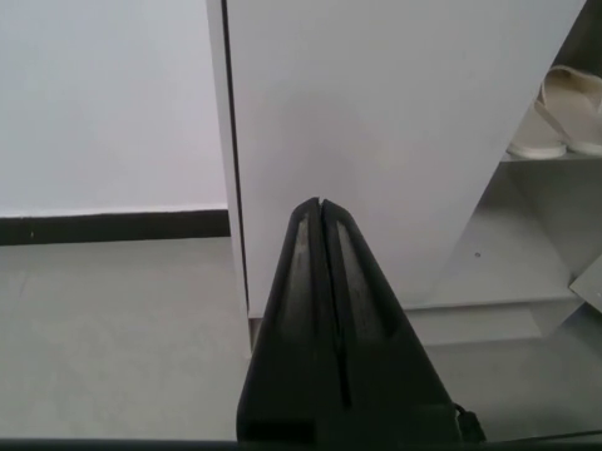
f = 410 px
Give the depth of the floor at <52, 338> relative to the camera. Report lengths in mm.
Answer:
645 mm
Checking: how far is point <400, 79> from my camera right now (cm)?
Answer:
30.7 cm
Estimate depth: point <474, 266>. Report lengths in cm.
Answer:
62.2 cm
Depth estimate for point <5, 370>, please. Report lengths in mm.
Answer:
611 mm
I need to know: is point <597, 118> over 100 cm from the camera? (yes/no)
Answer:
No
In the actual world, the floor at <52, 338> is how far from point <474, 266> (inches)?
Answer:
26.8 in
